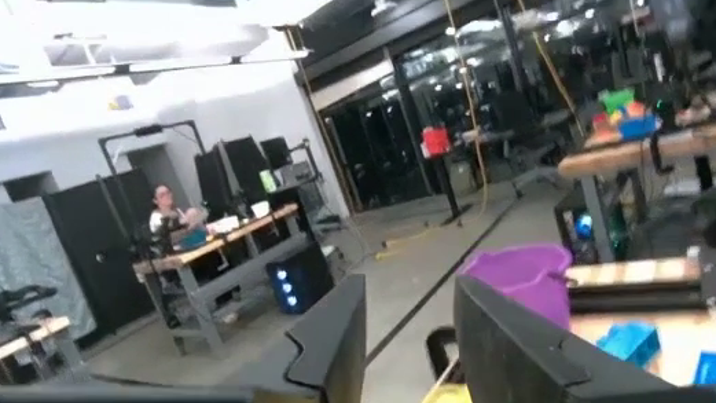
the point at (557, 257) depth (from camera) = 0.6 m
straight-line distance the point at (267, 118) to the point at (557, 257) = 5.8 m
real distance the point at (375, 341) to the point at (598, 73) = 3.7 m
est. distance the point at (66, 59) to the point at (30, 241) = 2.1 m
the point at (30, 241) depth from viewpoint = 5.1 m
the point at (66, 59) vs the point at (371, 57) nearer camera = the point at (66, 59)
